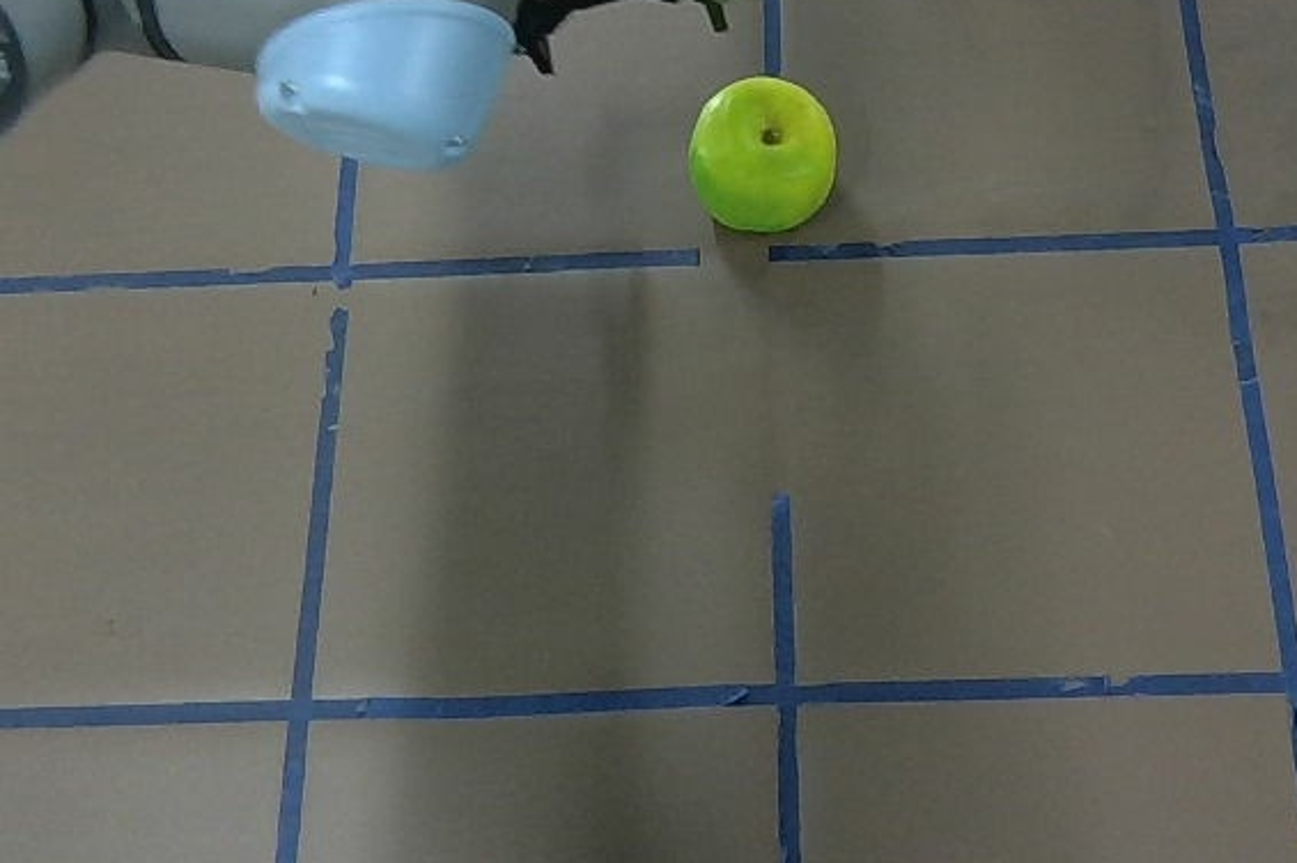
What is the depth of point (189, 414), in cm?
86.5
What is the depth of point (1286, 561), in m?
0.800
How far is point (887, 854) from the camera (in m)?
0.751
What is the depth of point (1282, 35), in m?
0.925
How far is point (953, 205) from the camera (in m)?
0.895
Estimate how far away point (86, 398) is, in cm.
87.0
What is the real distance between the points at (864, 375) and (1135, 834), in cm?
26.1
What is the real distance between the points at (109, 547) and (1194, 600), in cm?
55.6
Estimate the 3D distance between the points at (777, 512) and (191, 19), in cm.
41.3
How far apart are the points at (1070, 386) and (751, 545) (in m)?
0.187
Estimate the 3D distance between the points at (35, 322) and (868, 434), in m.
0.469
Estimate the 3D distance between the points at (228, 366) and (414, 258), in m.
0.116
